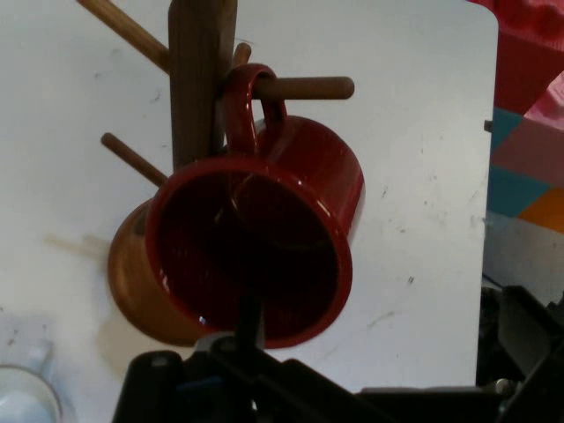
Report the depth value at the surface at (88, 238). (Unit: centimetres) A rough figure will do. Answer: about 50 centimetres
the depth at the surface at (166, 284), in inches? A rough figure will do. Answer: about 10 inches
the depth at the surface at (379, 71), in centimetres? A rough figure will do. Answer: about 64 centimetres
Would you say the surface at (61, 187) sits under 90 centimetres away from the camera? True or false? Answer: true
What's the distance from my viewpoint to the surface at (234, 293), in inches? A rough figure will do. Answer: about 11 inches
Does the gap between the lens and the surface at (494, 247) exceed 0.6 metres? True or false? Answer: true
